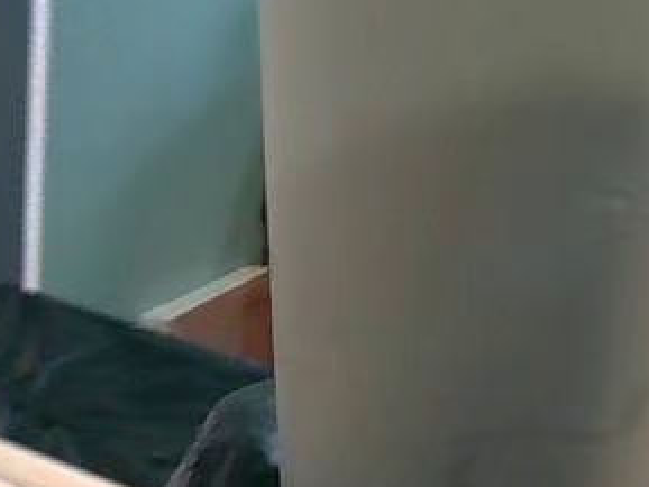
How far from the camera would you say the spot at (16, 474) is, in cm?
The camera is 48cm from the spot at (16, 474).
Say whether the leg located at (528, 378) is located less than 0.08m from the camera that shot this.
Yes
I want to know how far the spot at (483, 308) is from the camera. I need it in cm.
About 5cm from the camera.
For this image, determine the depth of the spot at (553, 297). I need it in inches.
It's 2in away.
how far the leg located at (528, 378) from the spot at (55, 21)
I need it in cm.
The distance is about 93cm.
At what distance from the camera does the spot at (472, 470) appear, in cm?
The spot at (472, 470) sits about 5cm away.
